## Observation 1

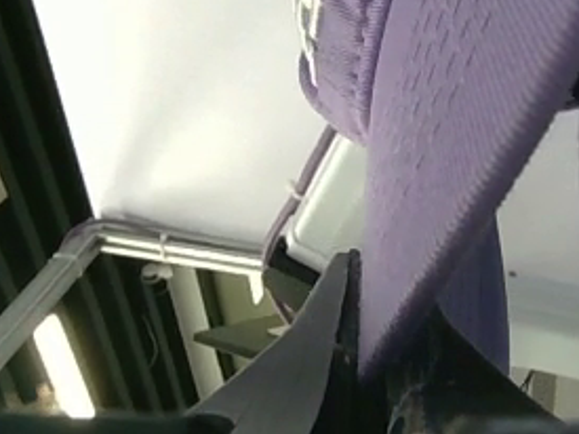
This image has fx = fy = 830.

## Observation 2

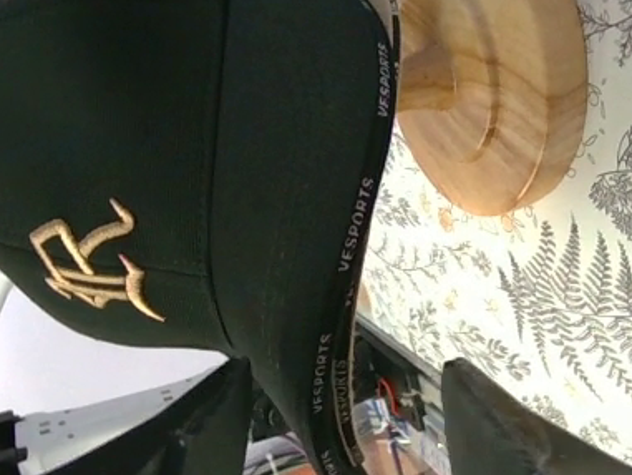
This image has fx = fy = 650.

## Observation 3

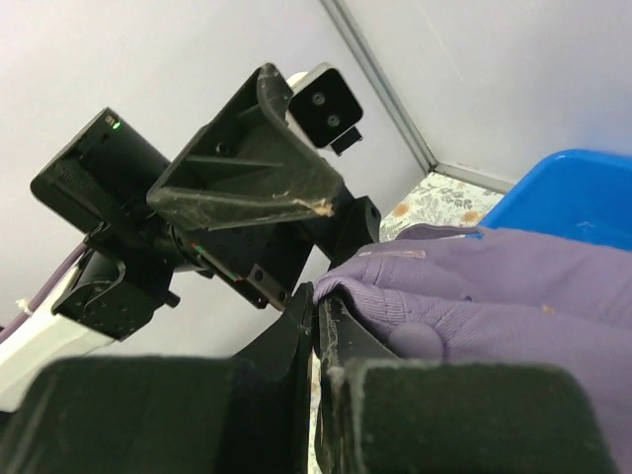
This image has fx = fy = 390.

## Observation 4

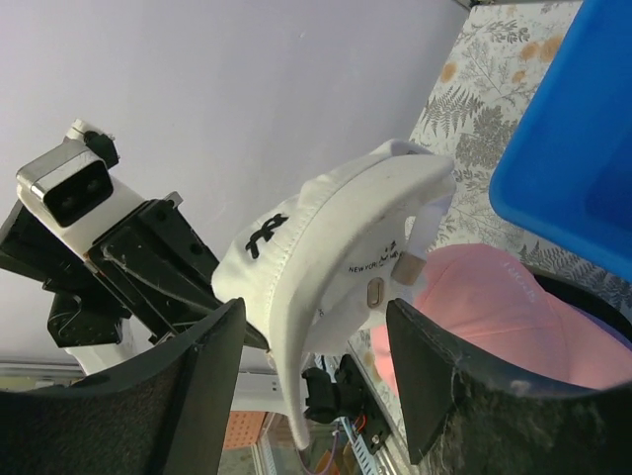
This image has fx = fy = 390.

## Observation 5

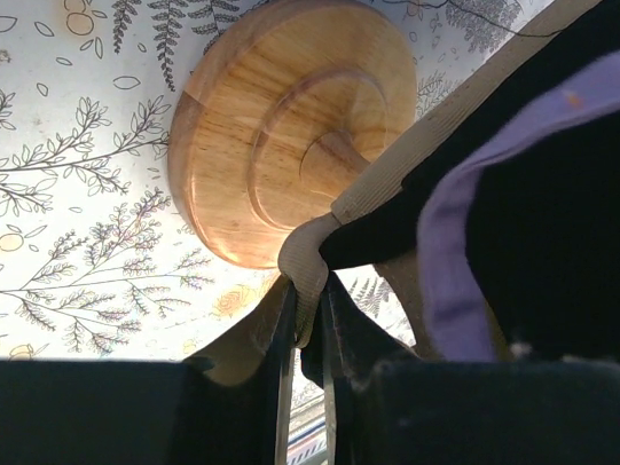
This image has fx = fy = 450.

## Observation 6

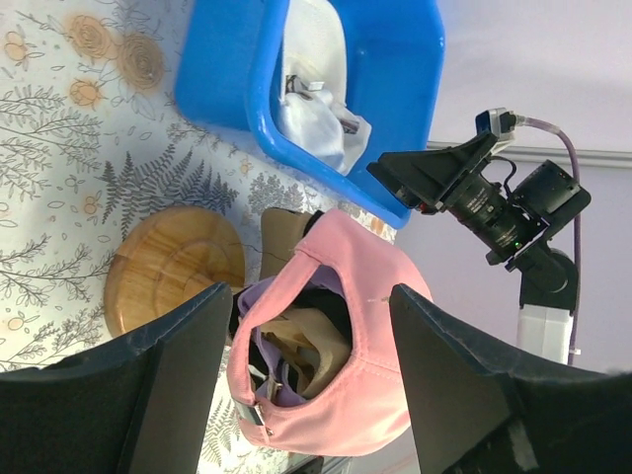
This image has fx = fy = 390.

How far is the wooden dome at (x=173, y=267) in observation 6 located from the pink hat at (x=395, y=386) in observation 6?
I'd say 0.217 m.
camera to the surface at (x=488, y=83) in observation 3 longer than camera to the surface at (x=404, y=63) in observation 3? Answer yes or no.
No.
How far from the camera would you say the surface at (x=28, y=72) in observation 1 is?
The depth is 2.639 m.
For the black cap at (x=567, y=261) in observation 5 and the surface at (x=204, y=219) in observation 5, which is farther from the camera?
The surface at (x=204, y=219) in observation 5 sits farther back.
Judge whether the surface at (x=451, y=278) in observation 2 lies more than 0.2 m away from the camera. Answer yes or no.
Yes.
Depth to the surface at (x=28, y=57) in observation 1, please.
2.623 m, roughly.
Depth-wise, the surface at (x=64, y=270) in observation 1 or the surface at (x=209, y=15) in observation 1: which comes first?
Going with the surface at (x=209, y=15) in observation 1.
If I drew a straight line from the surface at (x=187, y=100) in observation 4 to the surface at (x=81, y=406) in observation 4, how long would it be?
Around 0.743 m, point to point.
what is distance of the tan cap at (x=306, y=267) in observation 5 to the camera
0.135 m, roughly.
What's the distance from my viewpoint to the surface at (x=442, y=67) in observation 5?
It's about 0.303 m away.
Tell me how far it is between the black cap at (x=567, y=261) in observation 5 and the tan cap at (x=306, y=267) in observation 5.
About 0.082 m, straight-line.
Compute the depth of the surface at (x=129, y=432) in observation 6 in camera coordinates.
The surface at (x=129, y=432) in observation 6 sits about 0.071 m away.
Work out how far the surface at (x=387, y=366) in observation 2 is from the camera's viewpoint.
0.623 m.
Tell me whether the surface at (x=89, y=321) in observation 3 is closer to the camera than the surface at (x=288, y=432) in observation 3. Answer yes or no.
No.
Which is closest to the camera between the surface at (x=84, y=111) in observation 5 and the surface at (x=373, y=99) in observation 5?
The surface at (x=84, y=111) in observation 5, by the look of it.
